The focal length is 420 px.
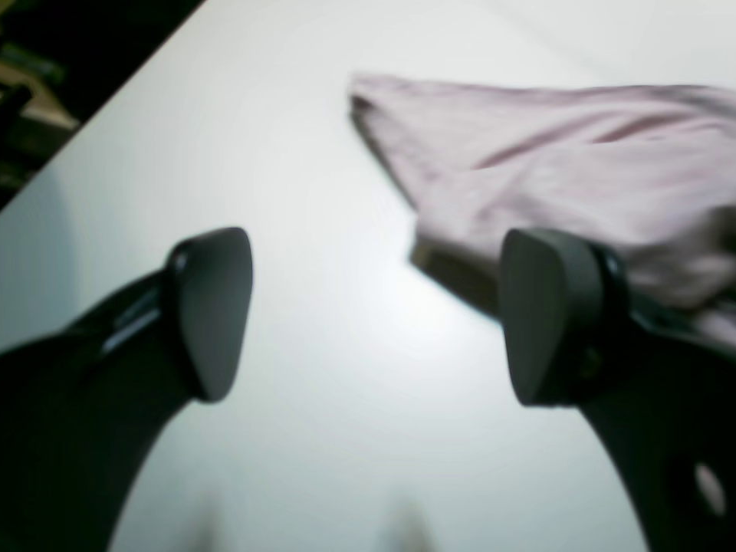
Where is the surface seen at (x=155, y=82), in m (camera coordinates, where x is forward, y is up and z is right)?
(0.367, 0.168, -0.184)

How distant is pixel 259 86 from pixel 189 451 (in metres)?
0.286

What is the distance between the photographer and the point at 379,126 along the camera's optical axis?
0.314 meters

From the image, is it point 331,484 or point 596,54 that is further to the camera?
point 596,54

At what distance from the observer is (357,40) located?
378 mm

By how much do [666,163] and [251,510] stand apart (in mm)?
291

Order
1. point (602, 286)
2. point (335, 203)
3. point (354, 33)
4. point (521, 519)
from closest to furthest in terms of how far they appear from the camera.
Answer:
point (602, 286)
point (521, 519)
point (335, 203)
point (354, 33)

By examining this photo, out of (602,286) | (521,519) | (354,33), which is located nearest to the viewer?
(602,286)

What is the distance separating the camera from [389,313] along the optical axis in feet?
0.769

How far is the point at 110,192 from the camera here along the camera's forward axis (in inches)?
11.73

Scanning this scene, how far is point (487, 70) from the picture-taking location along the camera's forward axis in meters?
0.342

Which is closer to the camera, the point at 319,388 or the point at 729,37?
the point at 319,388

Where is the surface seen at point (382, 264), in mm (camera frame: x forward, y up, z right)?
(251, 7, 9)

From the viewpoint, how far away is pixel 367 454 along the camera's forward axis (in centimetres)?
19.6

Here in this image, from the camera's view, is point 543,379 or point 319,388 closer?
point 543,379

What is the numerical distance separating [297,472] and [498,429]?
0.320 ft

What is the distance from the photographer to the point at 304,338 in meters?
0.230

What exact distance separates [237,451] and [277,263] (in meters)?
0.109

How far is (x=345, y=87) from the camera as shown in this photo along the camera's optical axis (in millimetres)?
344

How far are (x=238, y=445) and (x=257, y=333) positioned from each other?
0.060 meters

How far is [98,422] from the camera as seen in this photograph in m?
0.063

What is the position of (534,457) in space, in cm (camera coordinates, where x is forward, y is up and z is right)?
(19.0, -8.4, 7.8)

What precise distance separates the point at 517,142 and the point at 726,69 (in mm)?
196
